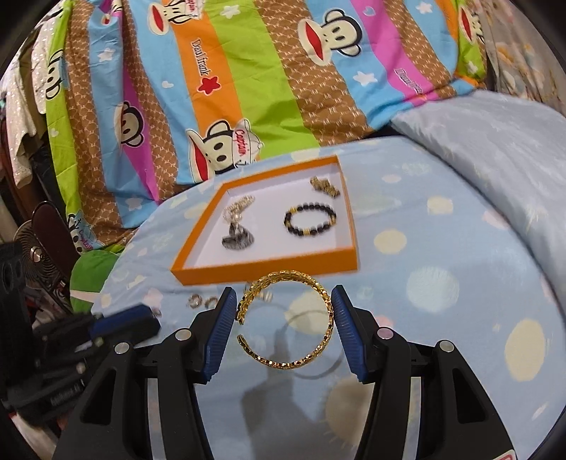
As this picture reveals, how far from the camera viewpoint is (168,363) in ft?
0.199

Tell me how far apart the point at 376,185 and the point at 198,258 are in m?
0.267

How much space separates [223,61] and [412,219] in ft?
2.148

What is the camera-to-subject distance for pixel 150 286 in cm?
27.9

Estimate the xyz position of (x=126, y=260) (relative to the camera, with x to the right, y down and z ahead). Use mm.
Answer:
(-333, 47, 372)

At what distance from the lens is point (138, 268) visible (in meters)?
0.330

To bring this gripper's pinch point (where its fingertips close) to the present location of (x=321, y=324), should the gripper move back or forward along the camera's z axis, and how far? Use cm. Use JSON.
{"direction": "forward", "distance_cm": 3.9}

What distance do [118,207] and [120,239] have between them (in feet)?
0.353

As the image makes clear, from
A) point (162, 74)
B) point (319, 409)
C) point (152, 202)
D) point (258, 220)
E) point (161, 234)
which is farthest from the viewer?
point (152, 202)

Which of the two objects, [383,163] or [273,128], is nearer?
[383,163]

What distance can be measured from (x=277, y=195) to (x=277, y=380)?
26.9cm

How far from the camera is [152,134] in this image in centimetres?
59.6

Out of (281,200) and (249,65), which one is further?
(249,65)

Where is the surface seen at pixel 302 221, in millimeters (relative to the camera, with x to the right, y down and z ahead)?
(22, -21, 275)

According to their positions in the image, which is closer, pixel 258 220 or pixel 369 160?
pixel 258 220

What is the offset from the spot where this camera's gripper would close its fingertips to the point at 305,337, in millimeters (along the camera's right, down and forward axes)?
(16, 43, 34)

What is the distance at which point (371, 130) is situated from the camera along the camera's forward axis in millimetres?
429

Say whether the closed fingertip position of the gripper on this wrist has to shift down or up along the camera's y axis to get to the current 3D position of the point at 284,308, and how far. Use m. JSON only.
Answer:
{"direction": "down", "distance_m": 0.027}

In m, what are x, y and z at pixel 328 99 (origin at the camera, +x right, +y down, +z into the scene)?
(0.113, -0.353, 0.471)

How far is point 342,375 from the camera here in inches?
5.12

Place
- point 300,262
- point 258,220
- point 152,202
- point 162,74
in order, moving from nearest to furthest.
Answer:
point 300,262
point 258,220
point 162,74
point 152,202

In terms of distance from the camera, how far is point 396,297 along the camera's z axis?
160 mm

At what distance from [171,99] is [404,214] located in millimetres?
660

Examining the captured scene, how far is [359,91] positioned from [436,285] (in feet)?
1.712

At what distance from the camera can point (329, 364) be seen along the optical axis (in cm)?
14.0

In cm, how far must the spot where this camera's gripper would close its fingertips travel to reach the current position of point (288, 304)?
6.8

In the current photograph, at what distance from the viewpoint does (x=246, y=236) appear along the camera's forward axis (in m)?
0.271
